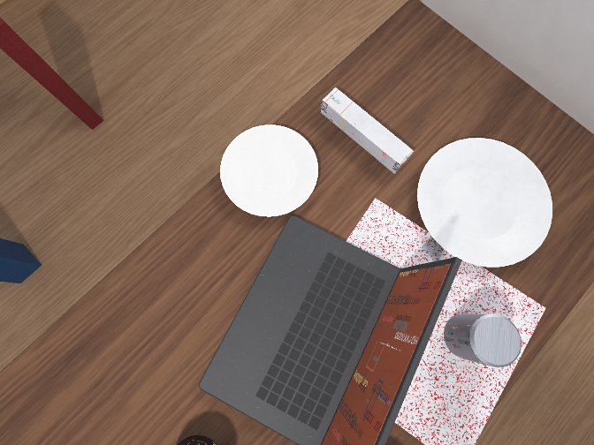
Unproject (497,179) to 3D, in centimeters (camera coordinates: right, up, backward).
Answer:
(37.7, 8.1, -70.0)

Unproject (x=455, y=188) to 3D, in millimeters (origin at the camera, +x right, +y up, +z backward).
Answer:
(297, 64, -697)

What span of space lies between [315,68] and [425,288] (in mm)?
1432

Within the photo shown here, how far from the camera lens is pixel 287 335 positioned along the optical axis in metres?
0.627

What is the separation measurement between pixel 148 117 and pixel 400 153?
1.316m

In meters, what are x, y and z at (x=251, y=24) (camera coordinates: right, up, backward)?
(-0.211, 0.923, -1.751)

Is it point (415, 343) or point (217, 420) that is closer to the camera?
point (415, 343)

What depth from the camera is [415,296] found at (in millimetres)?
519

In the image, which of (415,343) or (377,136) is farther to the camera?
(377,136)

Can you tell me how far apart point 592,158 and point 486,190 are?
22.6 cm

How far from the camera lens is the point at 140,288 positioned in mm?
661

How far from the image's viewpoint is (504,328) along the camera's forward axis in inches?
20.99

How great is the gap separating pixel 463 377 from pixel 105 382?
0.593 metres

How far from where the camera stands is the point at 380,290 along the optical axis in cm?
64.4

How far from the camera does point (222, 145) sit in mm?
1608

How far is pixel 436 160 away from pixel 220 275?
447 mm

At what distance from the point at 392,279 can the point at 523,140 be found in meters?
0.386

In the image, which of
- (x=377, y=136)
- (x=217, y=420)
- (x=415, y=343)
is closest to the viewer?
(x=415, y=343)

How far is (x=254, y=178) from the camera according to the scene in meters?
0.703

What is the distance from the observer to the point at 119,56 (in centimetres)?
171.3

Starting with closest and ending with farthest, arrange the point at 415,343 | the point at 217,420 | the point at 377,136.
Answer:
the point at 415,343
the point at 217,420
the point at 377,136

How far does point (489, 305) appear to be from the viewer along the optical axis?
64.8 centimetres
